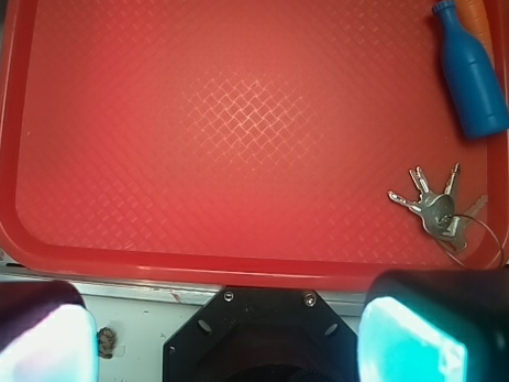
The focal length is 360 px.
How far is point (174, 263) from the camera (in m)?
0.279
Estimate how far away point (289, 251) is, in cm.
28.5
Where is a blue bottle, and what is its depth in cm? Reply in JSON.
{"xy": [468, 72], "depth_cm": 25.7}
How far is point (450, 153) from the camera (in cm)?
28.4
